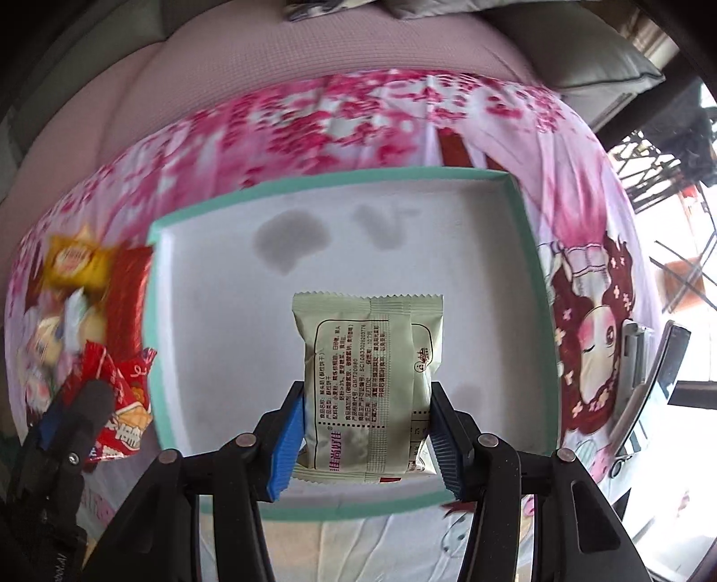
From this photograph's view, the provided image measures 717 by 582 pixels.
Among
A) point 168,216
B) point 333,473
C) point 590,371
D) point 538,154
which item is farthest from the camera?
point 538,154

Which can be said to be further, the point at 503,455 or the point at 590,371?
the point at 590,371

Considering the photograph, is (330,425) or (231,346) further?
(231,346)

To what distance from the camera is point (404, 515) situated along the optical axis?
17.8cm

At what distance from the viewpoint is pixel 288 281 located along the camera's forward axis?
195mm

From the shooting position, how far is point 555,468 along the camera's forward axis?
0.192 ft

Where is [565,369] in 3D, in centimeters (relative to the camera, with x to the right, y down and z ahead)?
(17.9, 4.8, 19.4)

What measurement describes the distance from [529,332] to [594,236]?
154mm

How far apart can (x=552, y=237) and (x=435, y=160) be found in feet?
0.433

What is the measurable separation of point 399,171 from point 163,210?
217mm

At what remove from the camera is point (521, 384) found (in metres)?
0.191

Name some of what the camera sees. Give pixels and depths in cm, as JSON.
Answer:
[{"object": "pink floral cloth", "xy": [314, 130], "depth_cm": 21.0}]

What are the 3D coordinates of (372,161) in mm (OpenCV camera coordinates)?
(7, -130, 208)

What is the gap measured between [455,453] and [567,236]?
250mm

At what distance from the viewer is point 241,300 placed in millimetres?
192

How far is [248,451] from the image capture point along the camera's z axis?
0.242ft

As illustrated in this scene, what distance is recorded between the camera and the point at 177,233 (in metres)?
0.189

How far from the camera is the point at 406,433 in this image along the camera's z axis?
0.102 meters
